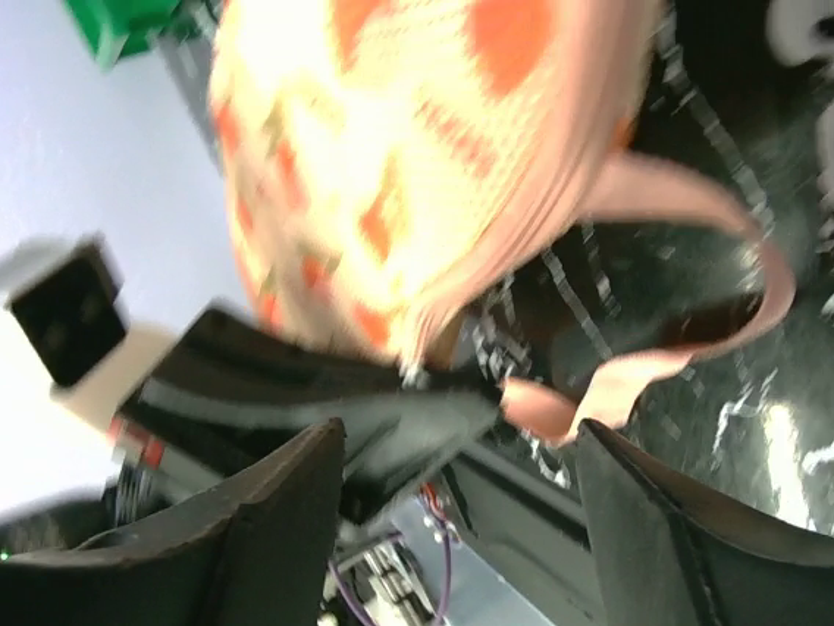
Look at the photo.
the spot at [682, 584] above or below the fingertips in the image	below
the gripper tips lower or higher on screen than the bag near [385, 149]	lower
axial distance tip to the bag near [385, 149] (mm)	43
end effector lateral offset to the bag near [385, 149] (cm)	left: 1.6
